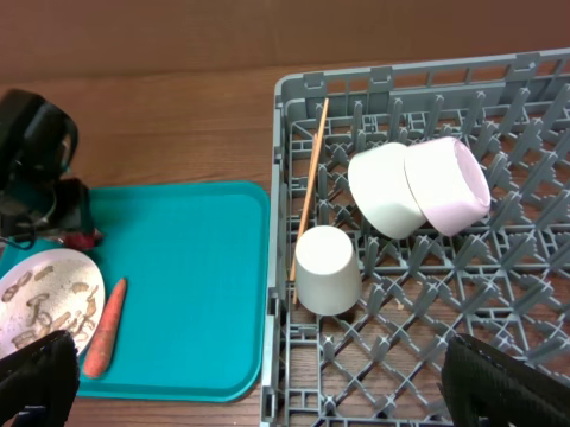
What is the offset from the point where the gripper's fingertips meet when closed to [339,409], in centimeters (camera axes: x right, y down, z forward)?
(6.4, 17.7, 32.4)

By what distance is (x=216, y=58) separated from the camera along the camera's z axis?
0.728m

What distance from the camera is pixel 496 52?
0.675 meters

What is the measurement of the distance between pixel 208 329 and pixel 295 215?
0.192m

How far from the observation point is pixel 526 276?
45.5 centimetres

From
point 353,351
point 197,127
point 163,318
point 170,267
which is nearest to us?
point 353,351

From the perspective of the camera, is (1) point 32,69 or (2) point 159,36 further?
(1) point 32,69

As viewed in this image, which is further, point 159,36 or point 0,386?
point 159,36

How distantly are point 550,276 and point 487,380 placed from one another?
47.5 cm

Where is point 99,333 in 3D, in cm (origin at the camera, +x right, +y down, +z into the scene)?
(-23.4, 15.2, 46.8)

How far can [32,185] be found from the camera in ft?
1.308

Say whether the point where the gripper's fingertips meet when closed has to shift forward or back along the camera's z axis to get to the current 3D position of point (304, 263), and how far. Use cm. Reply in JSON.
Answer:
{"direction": "forward", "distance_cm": 28.6}

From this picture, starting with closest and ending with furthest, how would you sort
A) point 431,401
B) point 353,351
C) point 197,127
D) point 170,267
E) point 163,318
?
point 431,401 < point 353,351 < point 163,318 < point 170,267 < point 197,127

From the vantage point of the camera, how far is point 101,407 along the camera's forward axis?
1.469 ft

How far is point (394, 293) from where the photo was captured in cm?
47.3

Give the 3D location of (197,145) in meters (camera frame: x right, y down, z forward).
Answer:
(-0.150, -0.117, 0.652)

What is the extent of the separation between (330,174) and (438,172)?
174 millimetres

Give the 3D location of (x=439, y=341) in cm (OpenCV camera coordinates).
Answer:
(16.9, 14.0, 43.5)

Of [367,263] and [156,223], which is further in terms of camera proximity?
[156,223]

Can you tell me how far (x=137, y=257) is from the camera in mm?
546

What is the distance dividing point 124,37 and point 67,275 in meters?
0.458

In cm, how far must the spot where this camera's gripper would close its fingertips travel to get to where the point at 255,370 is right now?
37.9

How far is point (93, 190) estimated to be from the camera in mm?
606

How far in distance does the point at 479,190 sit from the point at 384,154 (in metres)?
0.110

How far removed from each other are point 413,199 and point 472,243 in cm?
7.4

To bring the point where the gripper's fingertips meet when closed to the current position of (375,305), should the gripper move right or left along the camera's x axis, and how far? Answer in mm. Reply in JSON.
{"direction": "right", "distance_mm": 110}

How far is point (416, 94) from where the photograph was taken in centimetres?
57.5
